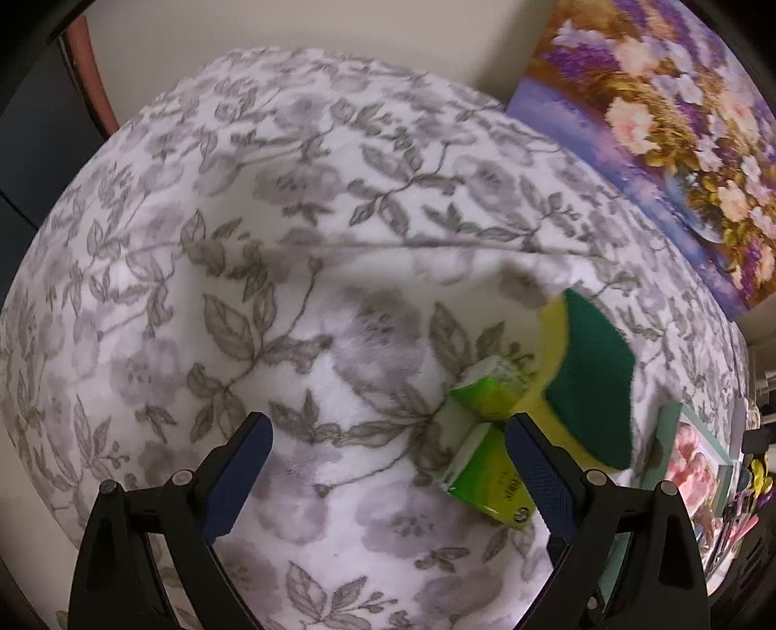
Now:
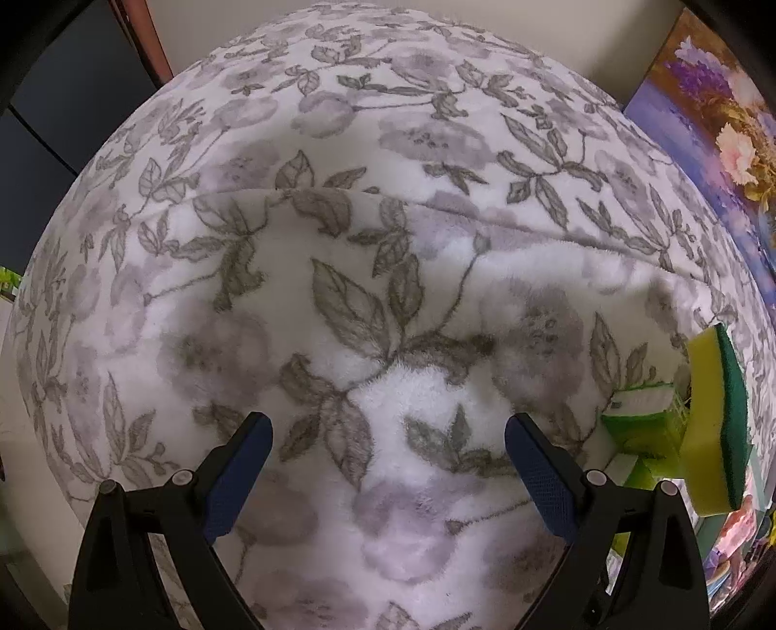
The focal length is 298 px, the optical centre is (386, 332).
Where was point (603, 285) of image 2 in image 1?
[440, 278]
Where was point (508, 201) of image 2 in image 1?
[351, 224]
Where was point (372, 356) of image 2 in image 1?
[243, 359]
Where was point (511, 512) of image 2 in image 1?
[371, 478]
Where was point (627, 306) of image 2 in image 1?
[475, 291]
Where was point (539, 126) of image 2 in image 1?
[396, 148]
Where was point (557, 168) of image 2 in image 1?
[406, 184]
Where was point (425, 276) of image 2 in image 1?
[278, 296]
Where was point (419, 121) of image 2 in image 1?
[287, 169]
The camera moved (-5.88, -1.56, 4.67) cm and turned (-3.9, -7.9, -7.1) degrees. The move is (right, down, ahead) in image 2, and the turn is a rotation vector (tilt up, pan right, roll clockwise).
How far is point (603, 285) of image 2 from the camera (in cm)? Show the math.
Same point in image 1: (440, 278)
Lens distortion: too large to triangulate
Estimated depth ≈ 14.0 cm
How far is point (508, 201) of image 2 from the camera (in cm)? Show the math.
Same point in image 1: (351, 224)
Lens distortion: too large to triangulate
Estimated depth ≈ 15.3 cm
